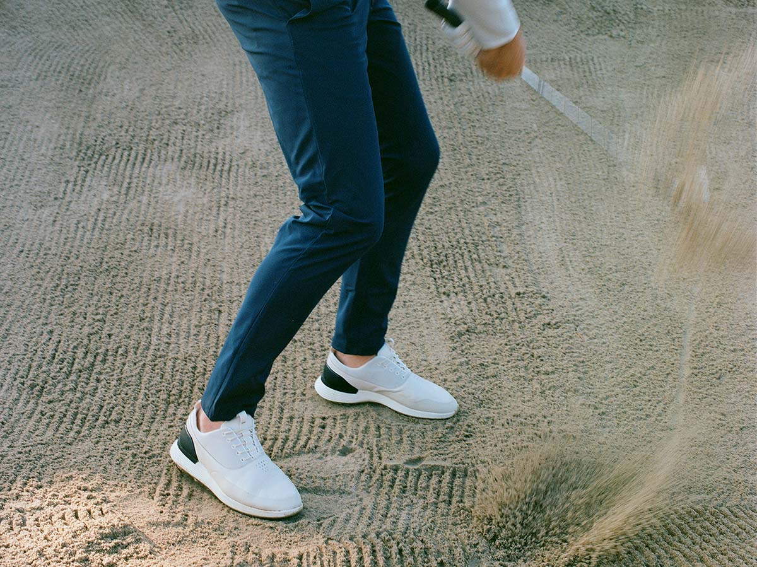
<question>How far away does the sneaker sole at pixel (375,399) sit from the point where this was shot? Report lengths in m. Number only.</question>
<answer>2.20</answer>
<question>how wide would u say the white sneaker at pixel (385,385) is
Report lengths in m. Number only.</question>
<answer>0.12</answer>
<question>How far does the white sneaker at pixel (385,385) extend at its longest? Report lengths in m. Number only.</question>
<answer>0.27</answer>
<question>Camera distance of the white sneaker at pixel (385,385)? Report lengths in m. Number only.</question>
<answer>2.17</answer>
